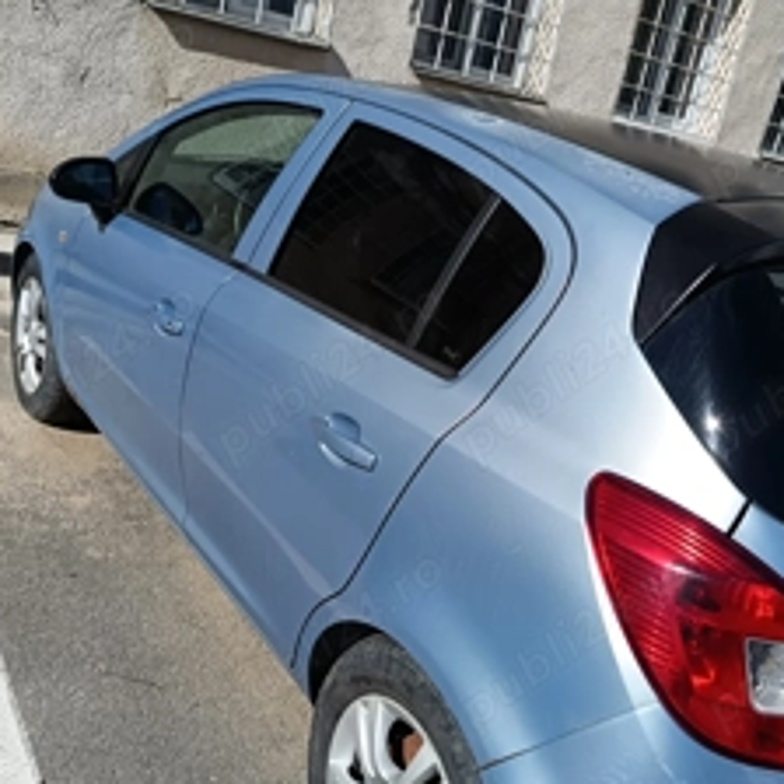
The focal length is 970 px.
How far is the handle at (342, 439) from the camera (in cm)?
167.4
